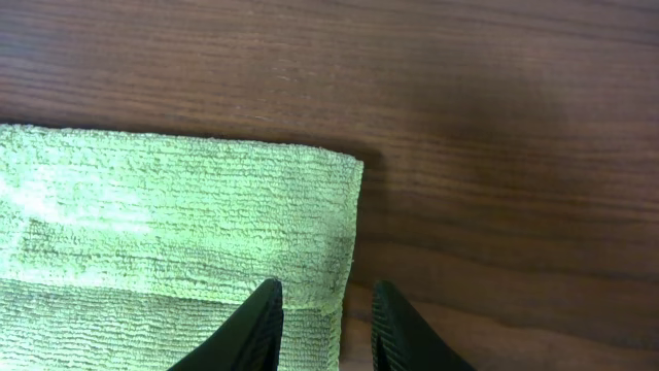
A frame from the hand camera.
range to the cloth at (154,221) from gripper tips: 8.7 cm
